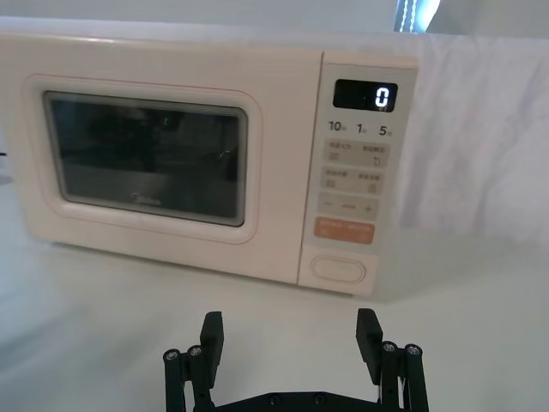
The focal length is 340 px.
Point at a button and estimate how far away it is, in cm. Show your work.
Position in the image: (327, 268)
Edge pixels: (311, 265), (364, 274)
Size in the image = √((364 − 311)² + (274 − 265)²) = 54 px
Actual size ≈ 5.6 cm
Distance = focal length × actual size / size in the image = 340 × 5.6 / 54 = 35.3 cm
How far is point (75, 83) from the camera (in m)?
0.330
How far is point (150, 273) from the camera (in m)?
0.393
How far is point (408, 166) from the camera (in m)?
0.597
